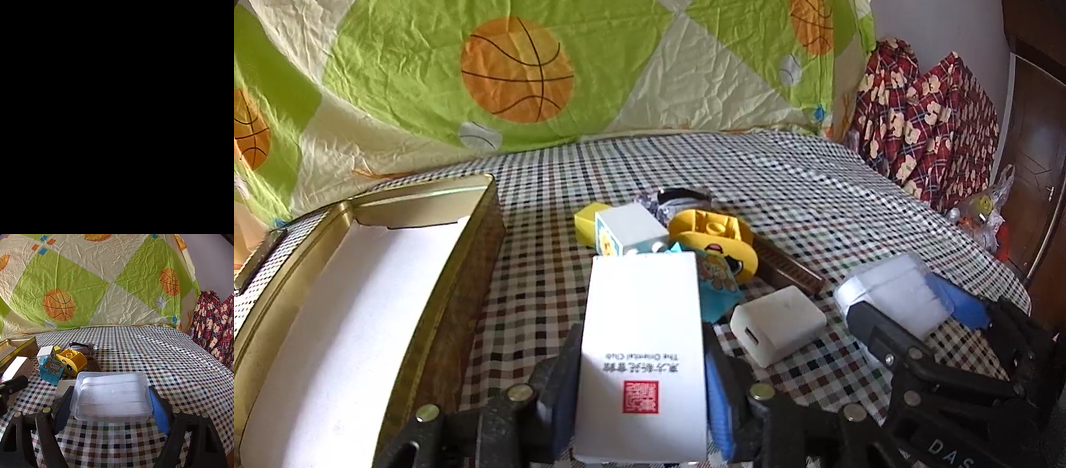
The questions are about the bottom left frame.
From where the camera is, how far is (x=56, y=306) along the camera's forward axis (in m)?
0.408

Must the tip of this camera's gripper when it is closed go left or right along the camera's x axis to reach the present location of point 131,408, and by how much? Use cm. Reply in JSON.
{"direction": "right", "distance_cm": 2.0}

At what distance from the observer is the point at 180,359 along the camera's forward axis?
0.267 meters

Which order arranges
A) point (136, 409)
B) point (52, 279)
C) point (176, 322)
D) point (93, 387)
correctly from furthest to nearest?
point (176, 322) → point (52, 279) → point (93, 387) → point (136, 409)

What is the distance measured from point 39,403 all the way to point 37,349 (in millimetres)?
219

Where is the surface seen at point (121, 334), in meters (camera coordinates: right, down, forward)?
(0.019, -0.063, 0.423)

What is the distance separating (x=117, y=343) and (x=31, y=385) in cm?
26.9

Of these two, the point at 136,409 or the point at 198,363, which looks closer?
the point at 136,409

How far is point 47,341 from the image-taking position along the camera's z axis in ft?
1.199

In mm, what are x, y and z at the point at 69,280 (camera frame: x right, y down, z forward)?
(-195, -306, 373)

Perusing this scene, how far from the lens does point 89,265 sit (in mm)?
362

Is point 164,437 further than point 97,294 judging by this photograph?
No

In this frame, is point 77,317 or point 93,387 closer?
point 93,387

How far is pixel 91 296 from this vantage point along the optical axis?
0.427m

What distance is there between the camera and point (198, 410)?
0.122 meters

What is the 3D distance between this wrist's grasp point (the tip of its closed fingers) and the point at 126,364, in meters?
0.123

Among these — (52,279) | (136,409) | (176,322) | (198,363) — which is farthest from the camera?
(176,322)

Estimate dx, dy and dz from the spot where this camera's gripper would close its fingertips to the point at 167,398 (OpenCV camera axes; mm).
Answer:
(89, 29, 26)

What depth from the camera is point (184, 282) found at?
0.460 m

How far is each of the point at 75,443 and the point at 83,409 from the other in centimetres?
5.4

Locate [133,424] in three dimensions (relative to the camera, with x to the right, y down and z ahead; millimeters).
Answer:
(22, 92, 115)

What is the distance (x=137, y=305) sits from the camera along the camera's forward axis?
480mm

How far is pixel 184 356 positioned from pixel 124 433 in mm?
279

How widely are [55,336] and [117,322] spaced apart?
0.935ft

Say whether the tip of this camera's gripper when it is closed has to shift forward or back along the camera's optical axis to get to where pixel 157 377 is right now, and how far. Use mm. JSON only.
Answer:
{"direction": "forward", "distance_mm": 77}

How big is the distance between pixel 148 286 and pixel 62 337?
448 millimetres

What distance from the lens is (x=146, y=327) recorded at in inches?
20.41
